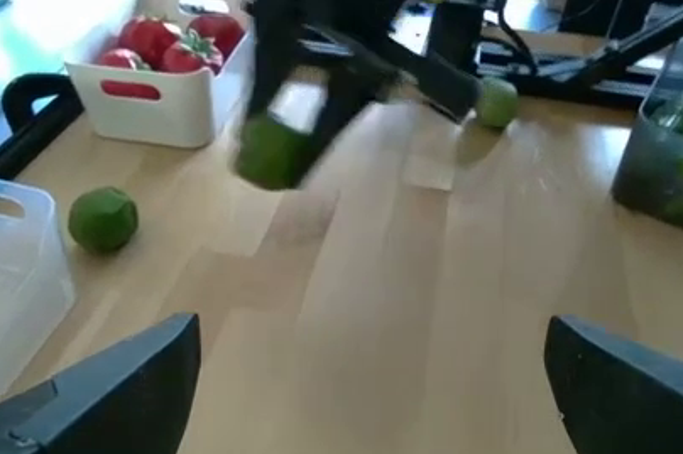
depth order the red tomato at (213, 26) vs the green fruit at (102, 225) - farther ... the red tomato
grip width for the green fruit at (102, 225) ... 1.9 inches
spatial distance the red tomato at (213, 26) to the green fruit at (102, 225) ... 11.0 inches
